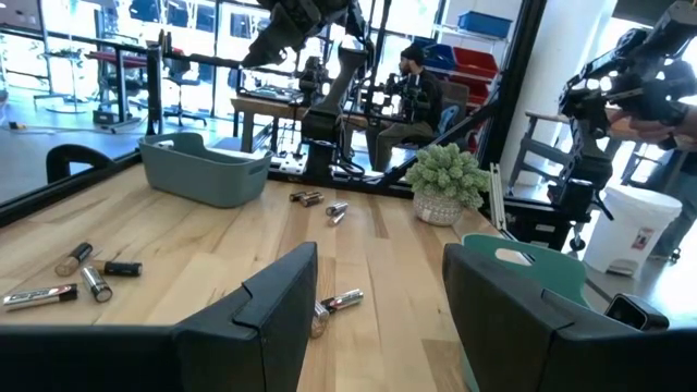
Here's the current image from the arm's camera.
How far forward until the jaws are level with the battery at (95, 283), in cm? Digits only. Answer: 17
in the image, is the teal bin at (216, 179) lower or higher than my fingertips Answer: higher
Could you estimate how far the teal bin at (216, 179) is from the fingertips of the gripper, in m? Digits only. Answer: 0.43
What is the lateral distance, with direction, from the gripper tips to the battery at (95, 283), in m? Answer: left 0.24
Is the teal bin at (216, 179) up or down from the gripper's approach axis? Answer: down
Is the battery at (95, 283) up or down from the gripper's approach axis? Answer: down
